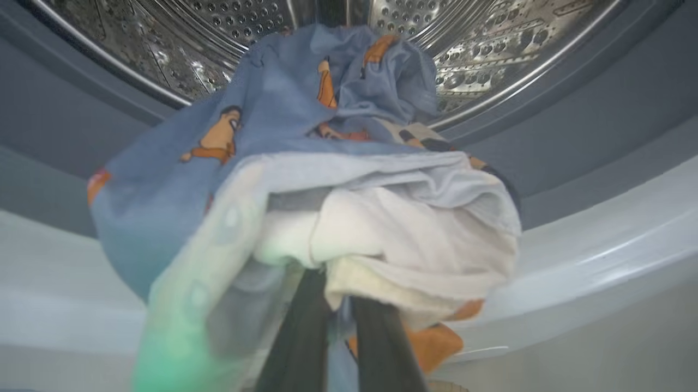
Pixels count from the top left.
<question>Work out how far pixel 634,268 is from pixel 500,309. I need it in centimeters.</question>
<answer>~7.9 cm</answer>
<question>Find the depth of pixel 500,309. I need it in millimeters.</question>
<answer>~180 mm</answer>
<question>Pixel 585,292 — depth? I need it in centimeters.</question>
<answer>~15.8 cm</answer>
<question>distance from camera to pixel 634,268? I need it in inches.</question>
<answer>~5.7 in</answer>
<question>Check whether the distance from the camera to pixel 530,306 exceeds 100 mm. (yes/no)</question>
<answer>Yes</answer>
